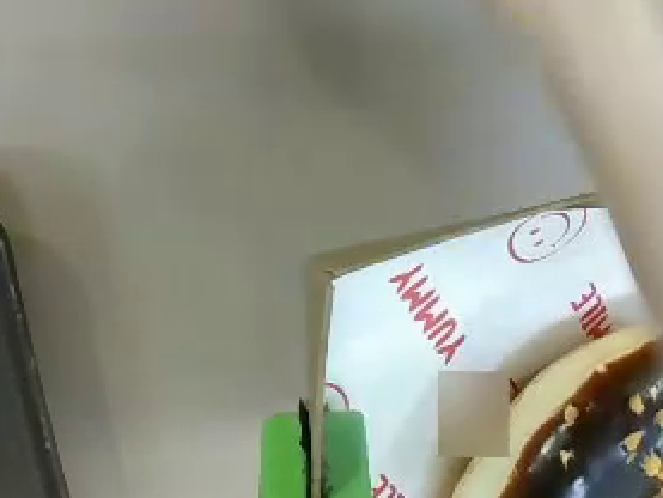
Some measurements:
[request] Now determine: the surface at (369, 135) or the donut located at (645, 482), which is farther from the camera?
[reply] The surface at (369, 135)
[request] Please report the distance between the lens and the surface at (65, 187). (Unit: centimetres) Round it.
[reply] 33 cm
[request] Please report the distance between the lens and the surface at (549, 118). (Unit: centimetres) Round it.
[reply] 34 cm
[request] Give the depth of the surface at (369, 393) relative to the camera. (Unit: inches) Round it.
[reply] 6 in
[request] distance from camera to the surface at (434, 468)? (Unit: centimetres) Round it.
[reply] 16 cm
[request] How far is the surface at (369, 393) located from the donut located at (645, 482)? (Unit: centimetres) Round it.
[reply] 6 cm
